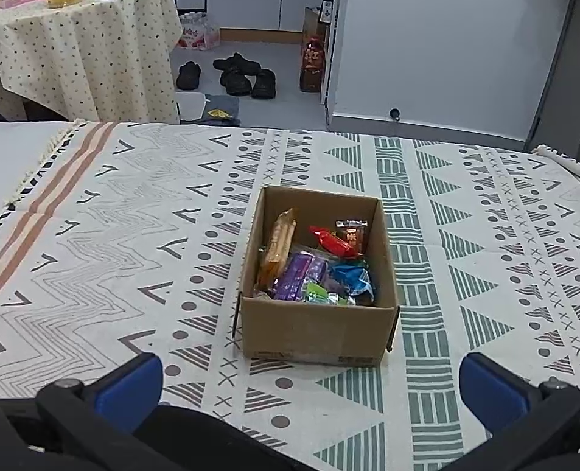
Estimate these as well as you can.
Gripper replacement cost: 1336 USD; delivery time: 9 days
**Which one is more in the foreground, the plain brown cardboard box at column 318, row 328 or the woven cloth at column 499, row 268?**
plain brown cardboard box

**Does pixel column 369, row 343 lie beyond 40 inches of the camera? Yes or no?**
no

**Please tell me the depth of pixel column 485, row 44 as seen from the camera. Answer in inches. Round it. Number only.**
63

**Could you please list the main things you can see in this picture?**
I can see an open box of colourful packets, patterned cloths, some dark shoes on the floor, and two blue-padded gripper fingers.

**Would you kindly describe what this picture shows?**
A gripper faces an open box of colourful wrapped packets on a surface covered with patterned cloth, with dark shoes on the floor in the background.

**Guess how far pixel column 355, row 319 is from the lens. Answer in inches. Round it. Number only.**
17

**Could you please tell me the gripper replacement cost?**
1336 USD

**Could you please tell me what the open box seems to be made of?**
The open box seems to be made of brown cardboard.

